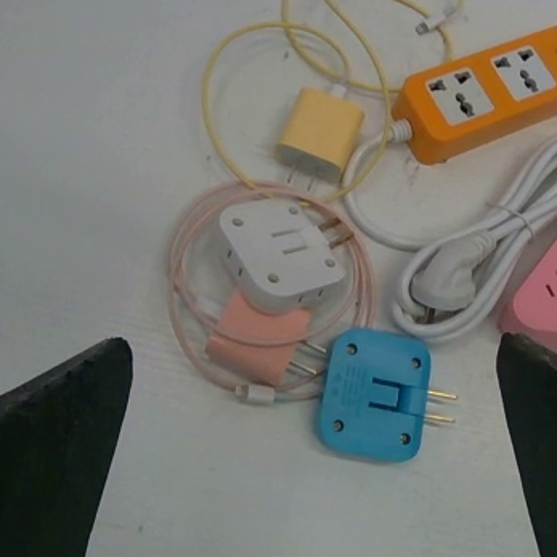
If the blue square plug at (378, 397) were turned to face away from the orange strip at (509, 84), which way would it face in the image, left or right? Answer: left
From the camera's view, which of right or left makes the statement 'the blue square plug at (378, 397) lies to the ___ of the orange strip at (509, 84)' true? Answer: left
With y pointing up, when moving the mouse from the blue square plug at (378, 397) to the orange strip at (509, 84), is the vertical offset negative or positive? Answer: positive
